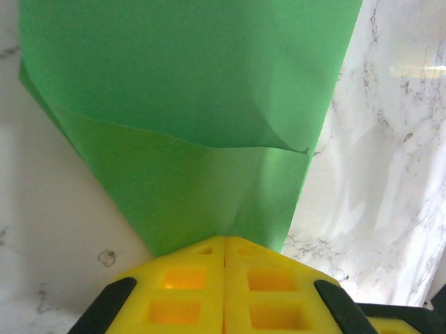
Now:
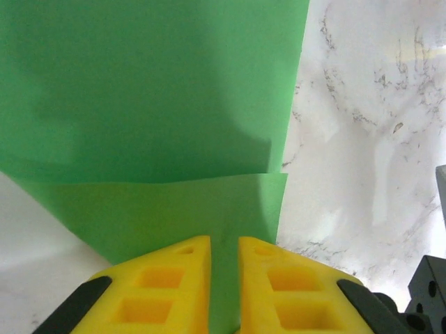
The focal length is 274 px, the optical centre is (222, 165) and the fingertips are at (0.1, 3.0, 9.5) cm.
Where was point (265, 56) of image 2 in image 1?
[321, 31]
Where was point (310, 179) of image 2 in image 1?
[332, 173]
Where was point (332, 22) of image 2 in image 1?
[381, 13]
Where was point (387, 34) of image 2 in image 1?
[418, 41]
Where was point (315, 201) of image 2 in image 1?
[331, 197]
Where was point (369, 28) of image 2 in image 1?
[407, 30]
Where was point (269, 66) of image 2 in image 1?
[322, 43]
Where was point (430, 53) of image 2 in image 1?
[444, 70]
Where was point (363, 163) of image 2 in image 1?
[376, 167]
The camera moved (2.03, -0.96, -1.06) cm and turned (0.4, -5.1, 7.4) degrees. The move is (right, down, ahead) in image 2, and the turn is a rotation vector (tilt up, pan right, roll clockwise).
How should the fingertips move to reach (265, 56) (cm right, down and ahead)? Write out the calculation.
In image 1: (321, 31)
Lens distortion: small
Without the rotation = (321, 31) rotated by (-0.4, 5.1, -7.4) degrees = (330, 15)
Parallax in x = 330 - 265 = 65 px
Pixels from centre = 330 - 222 = 108 px
Depth = (focal length · move right - pixels from centre · move ahead) / parallax = (274 · 2.03 - 108 · (-1.06)) / 65 = (556.22 - (-114.48)) / 65 = 670.7 / 65 = 10.3 cm
Right of the camera = (x - centre x) · depth / focal length = (265 - 222) · 10.3 / 274 = 1.6 cm
Down from the camera = (y - centre y) · depth / focal length = (56 - 165) · 10.3 / 274 = -4.1 cm
From the fingertips = (right, down, depth) - fingertips = (1.6, -4.1, 10.3) - (0.1, 3.0, 9.5) = (1.5, -7.1, 0.8) cm
Between the fingers? no
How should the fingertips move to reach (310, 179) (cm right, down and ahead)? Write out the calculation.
In image 1: (332, 173)
Lens distortion: small
Without the rotation = (332, 173) rotated by (-0.4, 5.1, -7.4) degrees = (362, 159)
Parallax in x = 362 - 310 = 52 px
Pixels from centre = 362 - 222 = 140 px
Depth = (focal length · move right - pixels from centre · move ahead) / parallax = (274 · 2.03 - 140 · (-1.06)) / 52 = (556.22 - (-148.4)) / 52 = 704.62 / 52 = 13.6 cm
Right of the camera = (x - centre x) · depth / focal length = (310 - 222) · 13.6 / 274 = 4.4 cm
Down from the camera = (y - centre y) · depth / focal length = (179 - 165) · 13.6 / 274 = 0.7 cm
From the fingertips = (right, down, depth) - fingertips = (4.4, 0.7, 13.6) - (0.1, 3.0, 9.5) = (4.3, -2.3, 4.1) cm
Between the fingers? no
